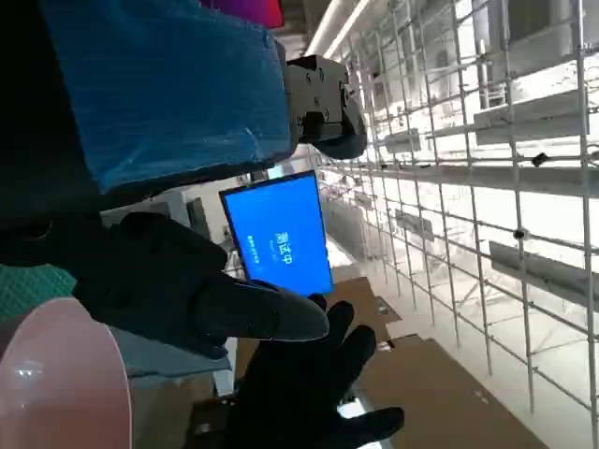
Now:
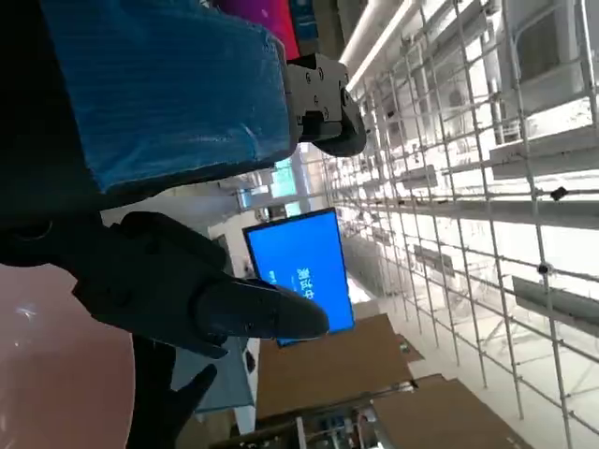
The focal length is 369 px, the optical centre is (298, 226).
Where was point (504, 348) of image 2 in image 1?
[477, 309]
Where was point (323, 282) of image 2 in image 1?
[302, 247]
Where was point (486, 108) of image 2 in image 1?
[473, 69]
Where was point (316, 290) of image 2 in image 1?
[295, 254]
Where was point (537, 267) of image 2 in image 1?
[514, 232]
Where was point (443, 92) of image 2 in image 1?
[430, 52]
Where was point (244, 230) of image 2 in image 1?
[221, 193]
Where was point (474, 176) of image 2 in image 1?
[457, 140]
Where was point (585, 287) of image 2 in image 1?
[557, 252]
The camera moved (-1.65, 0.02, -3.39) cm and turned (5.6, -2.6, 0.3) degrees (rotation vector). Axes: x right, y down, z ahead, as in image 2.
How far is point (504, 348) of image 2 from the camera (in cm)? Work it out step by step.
Match in image 1: (477, 309)
Lens distortion: small
Without the rotation = (477, 309) rotated by (-5.6, 2.6, -0.3) degrees = (504, 349)
Parallax in y = 349 - 348 = 1 px, too small to triangulate
Depth by eye: about 360.7 cm
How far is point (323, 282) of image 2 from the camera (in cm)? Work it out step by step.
Match in image 1: (302, 247)
Lens distortion: small
Without the rotation = (302, 247) rotated by (-5.6, 2.6, -0.3) degrees = (319, 284)
Parallax in x = 319 - 323 = -4 px, too small to triangulate
Depth by eye: about 144.1 cm
